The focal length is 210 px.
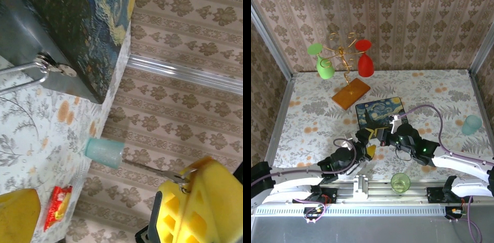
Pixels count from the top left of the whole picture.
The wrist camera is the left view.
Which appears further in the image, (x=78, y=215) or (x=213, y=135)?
(x=213, y=135)

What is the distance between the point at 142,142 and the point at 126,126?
0.084 metres

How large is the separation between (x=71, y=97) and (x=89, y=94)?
0.158 metres

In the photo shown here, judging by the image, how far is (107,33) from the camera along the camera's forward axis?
22.9 centimetres

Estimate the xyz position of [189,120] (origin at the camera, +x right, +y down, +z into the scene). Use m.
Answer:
(0.273, -0.003, 0.801)

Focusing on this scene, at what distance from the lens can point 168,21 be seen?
2.231 ft

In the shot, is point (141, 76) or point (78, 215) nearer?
point (78, 215)

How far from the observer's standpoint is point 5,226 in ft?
0.249

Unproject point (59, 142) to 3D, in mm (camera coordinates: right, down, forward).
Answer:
(-117, 41, 403)

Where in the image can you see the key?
(149, 169)

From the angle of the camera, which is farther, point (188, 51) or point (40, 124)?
point (188, 51)

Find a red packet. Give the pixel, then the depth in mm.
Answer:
(57, 205), 434 mm

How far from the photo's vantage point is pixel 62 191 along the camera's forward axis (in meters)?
0.439

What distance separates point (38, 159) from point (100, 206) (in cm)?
41.9

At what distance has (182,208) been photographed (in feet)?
0.355

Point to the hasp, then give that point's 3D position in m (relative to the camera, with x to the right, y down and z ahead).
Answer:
(54,65), at (-0.057, -0.047, 0.178)

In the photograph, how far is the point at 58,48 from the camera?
0.476 feet

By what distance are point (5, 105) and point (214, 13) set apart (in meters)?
0.634

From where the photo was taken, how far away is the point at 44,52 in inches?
6.26

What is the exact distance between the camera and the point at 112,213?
67.8cm
